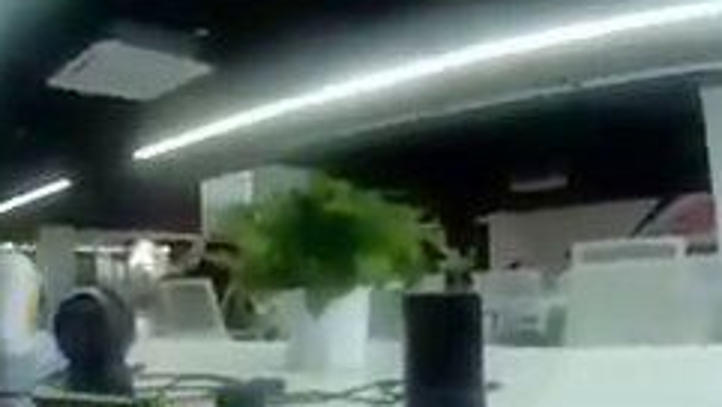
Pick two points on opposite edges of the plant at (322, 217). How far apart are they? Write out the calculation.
Real size ≈ 17.8 cm
Endpoints: (307, 180), (352, 288)
Apparent size = sqrt((352 - 307)^2 + (288 - 180)^2) = 117 px
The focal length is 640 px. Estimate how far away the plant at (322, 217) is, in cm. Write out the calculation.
Distance = focal length * real size / apparent size = 640 * 17.8 / 117 = 97.4 cm
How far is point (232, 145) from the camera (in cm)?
501.3
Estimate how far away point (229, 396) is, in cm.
29.8
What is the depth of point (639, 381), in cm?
72.2
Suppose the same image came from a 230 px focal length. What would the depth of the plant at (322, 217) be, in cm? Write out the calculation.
Distance = focal length * real size / apparent size = 230 * 17.8 / 117 = 35.0 cm
